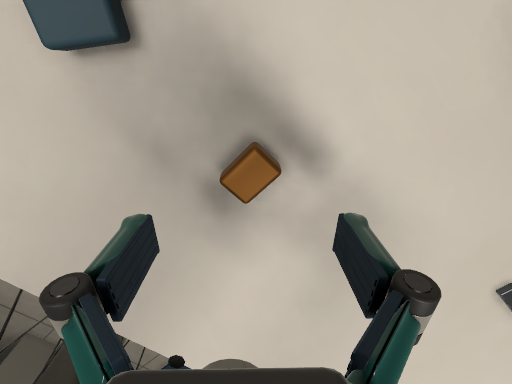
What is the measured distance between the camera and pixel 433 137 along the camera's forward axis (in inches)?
7.35

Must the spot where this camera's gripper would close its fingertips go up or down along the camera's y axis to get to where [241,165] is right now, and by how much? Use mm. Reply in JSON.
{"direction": "up", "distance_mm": 40}

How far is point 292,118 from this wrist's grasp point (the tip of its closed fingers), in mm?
92

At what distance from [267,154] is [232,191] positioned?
38 mm

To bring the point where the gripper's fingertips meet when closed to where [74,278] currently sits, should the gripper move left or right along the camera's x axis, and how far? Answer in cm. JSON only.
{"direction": "left", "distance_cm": 5.9}

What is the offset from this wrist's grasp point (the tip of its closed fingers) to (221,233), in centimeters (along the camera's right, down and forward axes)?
(-2.6, 1.6, 9.0)

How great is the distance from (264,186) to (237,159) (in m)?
0.028

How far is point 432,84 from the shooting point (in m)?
0.169

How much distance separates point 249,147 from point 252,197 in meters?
0.038

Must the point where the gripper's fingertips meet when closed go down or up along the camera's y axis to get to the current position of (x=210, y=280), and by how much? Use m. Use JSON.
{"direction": "down", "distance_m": 0.069}

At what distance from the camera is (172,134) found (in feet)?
0.597

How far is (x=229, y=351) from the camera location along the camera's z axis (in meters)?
0.309

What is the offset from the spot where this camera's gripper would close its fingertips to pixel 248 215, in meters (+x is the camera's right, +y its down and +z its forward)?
(-0.001, -0.001, 0.082)

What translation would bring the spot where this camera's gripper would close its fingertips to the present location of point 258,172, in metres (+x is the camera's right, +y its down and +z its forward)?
(0.007, -0.035, 0.043)

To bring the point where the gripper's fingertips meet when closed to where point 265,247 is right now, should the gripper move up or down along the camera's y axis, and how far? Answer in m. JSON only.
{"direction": "down", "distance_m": 0.031}

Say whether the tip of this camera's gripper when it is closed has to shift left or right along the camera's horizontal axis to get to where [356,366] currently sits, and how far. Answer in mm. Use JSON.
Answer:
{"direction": "right", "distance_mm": 33}

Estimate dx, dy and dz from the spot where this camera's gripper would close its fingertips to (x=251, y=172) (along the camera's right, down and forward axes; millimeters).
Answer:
(2, -35, 43)

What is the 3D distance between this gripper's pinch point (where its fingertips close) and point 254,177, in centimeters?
5.5

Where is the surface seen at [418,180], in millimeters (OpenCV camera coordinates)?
(133, -9, 203)

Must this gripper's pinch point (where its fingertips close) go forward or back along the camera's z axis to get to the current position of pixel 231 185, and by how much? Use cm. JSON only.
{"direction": "forward", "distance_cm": 4.8}
